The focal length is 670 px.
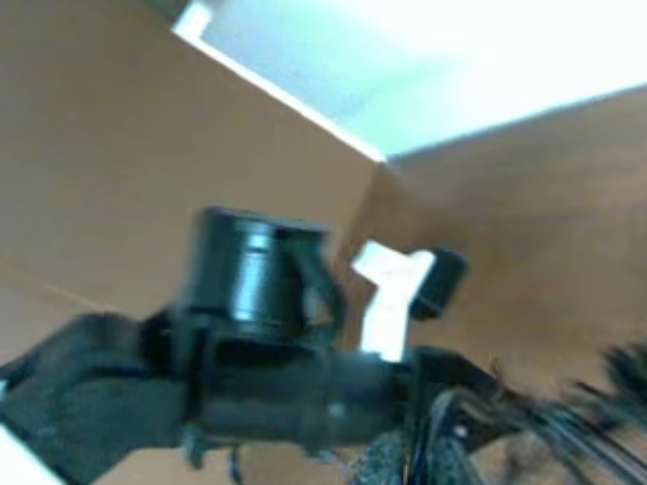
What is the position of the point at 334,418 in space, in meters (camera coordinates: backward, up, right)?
(-0.351, -0.092, 0.007)

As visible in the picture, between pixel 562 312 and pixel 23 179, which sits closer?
pixel 562 312

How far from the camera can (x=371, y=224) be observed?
3.443 feet

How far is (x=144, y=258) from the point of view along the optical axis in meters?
0.99

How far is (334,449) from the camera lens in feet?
1.19

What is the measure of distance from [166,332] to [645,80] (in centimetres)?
54.6

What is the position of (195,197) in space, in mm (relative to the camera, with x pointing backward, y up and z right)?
(-1027, 67, -184)

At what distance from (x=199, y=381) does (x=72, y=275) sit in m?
0.68

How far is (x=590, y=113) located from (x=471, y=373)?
435 millimetres

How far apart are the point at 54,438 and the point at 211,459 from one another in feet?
2.47

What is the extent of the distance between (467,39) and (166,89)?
1.596 feet

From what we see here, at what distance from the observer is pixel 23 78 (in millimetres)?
947

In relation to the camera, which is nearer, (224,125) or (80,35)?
(80,35)

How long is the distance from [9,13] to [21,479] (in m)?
0.81

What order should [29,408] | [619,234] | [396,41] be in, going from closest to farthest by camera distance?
[29,408] → [619,234] → [396,41]

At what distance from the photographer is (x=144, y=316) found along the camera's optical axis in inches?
38.75

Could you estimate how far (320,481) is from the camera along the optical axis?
813mm

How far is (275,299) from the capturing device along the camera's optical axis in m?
0.34

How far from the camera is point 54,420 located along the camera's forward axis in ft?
1.02

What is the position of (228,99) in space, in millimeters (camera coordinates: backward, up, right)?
(-1063, 223, -143)

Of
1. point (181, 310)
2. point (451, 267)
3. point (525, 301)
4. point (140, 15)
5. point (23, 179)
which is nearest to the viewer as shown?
point (181, 310)

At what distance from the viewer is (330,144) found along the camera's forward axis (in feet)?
3.71

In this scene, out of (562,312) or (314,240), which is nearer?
(314,240)
